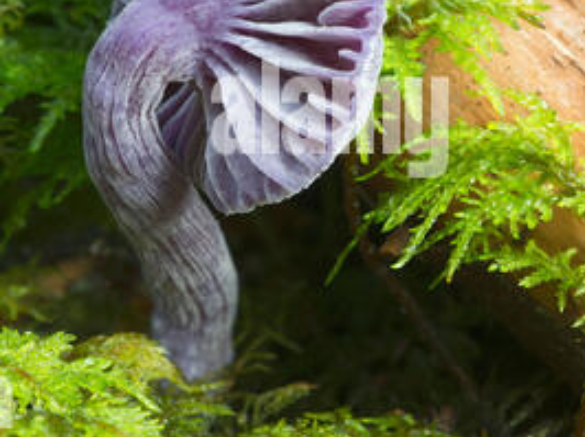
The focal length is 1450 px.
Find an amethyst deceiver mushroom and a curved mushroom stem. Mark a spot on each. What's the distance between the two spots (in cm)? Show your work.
Amethyst deceiver mushroom: at (229, 51), depth ≈ 12.8 cm
Curved mushroom stem: at (159, 178), depth ≈ 13.4 cm
Gap across the image ≈ 1.3 cm
Depth gap = 13.4 − 12.8 = 0.6 cm
Total distance = √(gap across the image² + depth gap²) = √(1.3² + 0.6²) = 1.4 cm
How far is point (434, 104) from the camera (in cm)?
13.4
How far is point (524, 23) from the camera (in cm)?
13.4
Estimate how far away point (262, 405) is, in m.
0.150
